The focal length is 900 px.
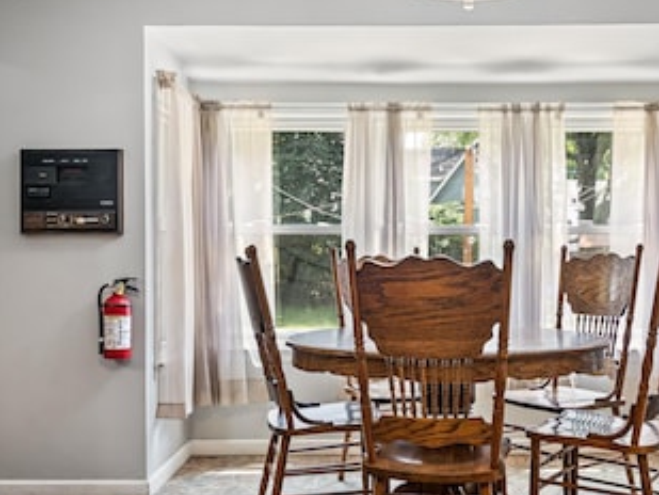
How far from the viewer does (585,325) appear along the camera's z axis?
13.3 ft

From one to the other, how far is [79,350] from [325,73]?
6.41ft

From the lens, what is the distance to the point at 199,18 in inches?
160

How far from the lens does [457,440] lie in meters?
2.56

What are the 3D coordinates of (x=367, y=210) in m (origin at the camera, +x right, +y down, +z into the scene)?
(0.21, -0.20, 4.87)

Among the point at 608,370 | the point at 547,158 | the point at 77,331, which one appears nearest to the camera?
the point at 608,370

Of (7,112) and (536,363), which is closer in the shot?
(536,363)

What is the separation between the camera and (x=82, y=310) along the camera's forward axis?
406cm

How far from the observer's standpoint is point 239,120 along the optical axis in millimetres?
4907

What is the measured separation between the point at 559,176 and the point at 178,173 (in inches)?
80.5

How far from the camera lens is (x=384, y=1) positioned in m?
4.01

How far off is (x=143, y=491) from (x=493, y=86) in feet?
9.23

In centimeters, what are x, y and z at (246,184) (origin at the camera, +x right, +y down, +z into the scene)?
(-45, -34, 492)

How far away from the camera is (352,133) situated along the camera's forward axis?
4890 mm

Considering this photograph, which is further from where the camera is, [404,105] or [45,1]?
[404,105]

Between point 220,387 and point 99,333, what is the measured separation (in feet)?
2.99

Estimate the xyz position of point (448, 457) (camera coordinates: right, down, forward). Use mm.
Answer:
(352, 617, 2609)

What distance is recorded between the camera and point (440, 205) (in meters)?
5.03

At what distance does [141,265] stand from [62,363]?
1.83 ft

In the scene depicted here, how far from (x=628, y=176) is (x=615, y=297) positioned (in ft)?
4.17

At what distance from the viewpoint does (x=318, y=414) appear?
335cm

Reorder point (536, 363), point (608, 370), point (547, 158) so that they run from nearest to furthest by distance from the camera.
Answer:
1. point (536, 363)
2. point (608, 370)
3. point (547, 158)

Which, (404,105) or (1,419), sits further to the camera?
(404,105)
